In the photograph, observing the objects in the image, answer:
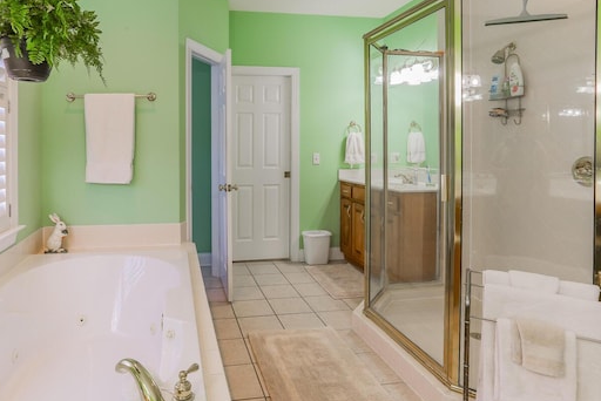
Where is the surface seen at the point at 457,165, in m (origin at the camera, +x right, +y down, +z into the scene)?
(0.73, -0.16, 2.34)

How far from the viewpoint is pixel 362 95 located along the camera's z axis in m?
5.43

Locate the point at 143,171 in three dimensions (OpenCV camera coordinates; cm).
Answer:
(-110, -20, 353)

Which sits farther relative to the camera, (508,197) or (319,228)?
(319,228)

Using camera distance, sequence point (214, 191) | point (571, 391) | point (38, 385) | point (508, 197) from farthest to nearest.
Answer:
point (214, 191)
point (508, 197)
point (38, 385)
point (571, 391)

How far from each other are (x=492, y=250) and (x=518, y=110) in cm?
79

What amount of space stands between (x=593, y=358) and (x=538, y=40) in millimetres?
1664

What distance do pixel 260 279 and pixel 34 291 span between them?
2.25m

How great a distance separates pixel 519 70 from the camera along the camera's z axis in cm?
277

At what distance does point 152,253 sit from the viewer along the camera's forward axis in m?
3.25

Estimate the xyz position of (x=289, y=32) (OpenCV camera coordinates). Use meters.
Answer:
(-0.12, -1.74, 5.18)

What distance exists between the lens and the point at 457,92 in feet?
7.60

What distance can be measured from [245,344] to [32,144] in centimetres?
184

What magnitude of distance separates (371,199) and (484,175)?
38.9 inches

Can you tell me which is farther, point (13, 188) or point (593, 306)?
point (13, 188)

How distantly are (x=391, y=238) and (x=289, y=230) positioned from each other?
2252mm

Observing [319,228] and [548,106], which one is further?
[319,228]

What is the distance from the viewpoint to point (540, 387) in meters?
1.79

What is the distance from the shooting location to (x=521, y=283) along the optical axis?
193cm

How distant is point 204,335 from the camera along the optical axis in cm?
198

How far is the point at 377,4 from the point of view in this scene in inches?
189

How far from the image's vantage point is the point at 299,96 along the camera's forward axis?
5.29 meters

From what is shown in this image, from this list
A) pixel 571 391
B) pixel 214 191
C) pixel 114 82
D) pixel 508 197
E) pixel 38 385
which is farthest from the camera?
pixel 214 191
